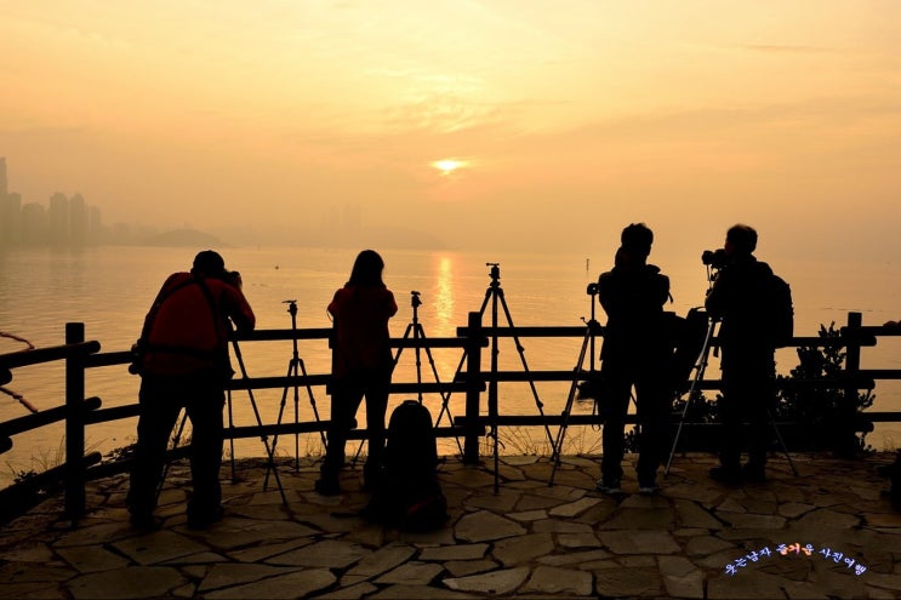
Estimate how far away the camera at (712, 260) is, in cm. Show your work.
Edges: (701, 259), (727, 259)
Actual span ≈ 24.3 cm
Span in the image = 727 - 701 = 26 px
Focal length ≈ 770 px
Distance = focal length * actual span / span in the image = 770 * 24.3 / 26 = 719.7 cm
